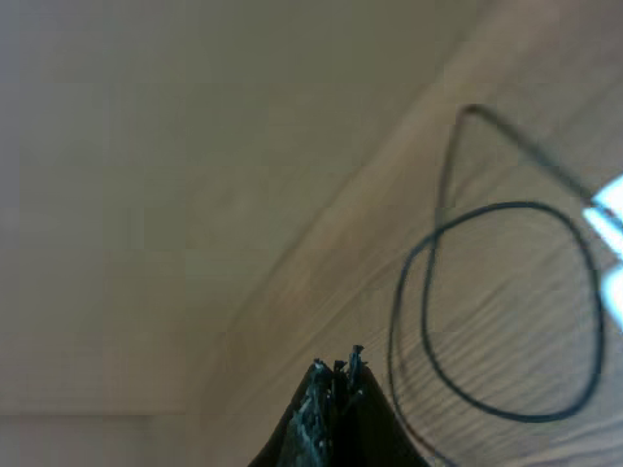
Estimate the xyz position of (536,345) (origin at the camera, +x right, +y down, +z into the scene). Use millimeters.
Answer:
(175, 87, 312)

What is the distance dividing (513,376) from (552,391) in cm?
3.3

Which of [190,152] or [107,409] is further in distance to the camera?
[107,409]

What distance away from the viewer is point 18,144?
18.54 inches

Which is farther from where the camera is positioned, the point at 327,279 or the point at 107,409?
the point at 107,409

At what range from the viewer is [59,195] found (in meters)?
0.533

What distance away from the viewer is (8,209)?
540mm

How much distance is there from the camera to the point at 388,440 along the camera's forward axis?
0.060 meters

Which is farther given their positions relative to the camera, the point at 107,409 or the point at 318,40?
the point at 107,409

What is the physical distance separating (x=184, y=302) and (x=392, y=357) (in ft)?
1.462

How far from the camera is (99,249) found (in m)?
0.622

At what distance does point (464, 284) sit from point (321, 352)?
235mm

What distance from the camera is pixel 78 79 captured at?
425mm

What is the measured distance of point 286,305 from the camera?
2.144 feet

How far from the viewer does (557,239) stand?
1.034 ft

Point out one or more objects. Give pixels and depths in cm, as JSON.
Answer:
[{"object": "charger", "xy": [426, 297], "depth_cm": 41.8}]

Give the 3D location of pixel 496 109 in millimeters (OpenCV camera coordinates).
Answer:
(179, -120, 392)

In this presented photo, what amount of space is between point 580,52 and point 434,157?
16.5cm
